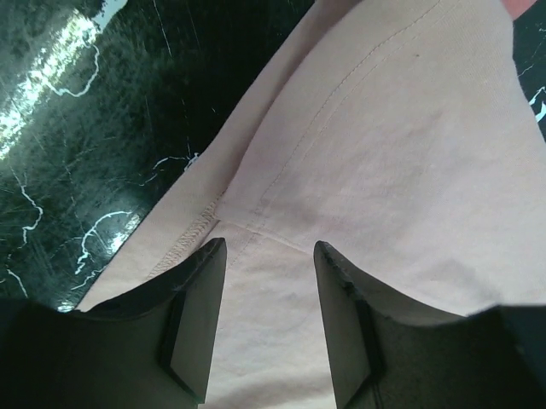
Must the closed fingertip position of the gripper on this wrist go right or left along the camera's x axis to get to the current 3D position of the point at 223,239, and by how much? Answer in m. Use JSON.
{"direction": "left", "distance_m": 0.021}

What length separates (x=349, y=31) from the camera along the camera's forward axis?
0.434 ft

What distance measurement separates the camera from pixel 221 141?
5.61 inches

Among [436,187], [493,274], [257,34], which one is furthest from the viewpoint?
[493,274]

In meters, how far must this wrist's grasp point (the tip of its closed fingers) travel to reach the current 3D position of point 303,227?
0.032

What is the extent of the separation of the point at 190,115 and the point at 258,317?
0.402ft

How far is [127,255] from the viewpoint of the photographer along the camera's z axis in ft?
0.506

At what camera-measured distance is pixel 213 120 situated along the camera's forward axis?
138mm

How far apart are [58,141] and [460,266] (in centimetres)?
24.6

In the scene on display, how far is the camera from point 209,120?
0.450ft

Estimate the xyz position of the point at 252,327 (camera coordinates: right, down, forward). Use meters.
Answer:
(-0.013, 0.072, 0.199)

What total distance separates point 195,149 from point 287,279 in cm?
9.1

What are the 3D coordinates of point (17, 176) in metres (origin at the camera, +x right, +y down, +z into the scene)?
(-0.098, -0.012, 0.126)

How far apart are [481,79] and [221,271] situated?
0.146 metres

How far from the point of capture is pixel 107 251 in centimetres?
15.0

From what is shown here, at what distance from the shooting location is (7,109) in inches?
4.53

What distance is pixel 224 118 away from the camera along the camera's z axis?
0.455ft

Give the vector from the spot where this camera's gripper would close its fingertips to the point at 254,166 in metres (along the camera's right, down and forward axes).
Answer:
(-0.007, -0.038, 0.003)

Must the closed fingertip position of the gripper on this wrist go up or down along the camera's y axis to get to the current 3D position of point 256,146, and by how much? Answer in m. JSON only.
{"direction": "up", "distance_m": 0.047}

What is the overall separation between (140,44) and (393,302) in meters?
0.118

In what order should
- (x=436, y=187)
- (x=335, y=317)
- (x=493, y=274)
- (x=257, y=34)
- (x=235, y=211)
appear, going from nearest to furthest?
(x=335, y=317)
(x=257, y=34)
(x=235, y=211)
(x=436, y=187)
(x=493, y=274)

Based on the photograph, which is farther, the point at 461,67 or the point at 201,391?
the point at 461,67

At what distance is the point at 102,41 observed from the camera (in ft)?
0.374

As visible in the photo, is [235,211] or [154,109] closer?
[154,109]

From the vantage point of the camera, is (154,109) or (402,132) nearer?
(154,109)

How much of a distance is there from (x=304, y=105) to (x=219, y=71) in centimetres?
3.9

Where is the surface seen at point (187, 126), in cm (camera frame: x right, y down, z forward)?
(-3.6, -3.3, 13.6)
